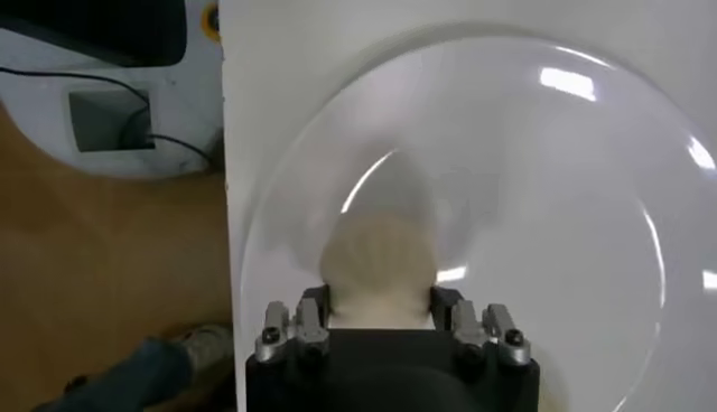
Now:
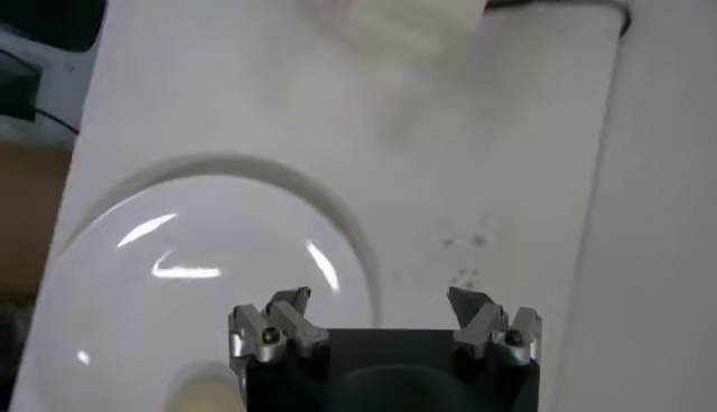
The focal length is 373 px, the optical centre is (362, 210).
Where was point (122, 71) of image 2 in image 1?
out of view
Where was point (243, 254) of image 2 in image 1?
[487, 174]
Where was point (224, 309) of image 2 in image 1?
[480, 262]
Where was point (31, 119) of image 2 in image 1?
[152, 146]
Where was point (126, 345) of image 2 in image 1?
hidden
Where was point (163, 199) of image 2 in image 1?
[358, 116]
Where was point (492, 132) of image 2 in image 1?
out of view
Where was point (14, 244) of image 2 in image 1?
[167, 278]
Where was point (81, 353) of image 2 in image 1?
hidden
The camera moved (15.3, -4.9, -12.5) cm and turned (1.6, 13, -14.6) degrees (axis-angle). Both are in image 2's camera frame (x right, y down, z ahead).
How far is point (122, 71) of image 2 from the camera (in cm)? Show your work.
In image 1: out of view, so can't triangulate
Estimated depth ~ 36.5 cm
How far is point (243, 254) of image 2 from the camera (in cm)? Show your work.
In image 1: (487, 174)
Lens distortion: small
Without the rotation = (487, 174) rotated by (-1.6, -13, 14.6) degrees = (402, 207)
Shift in x = 402 - 243 = 159 px
Pixels from centre = 402 - 362 = 40 px
Depth = (focal length * move right - pixels from centre * move ahead) / shift = (373 * 15.3 - 40 * (-12.5)) / 159 = (5706.9 - (-500)) / 159 = 6206.9 / 159 = 39.0 cm
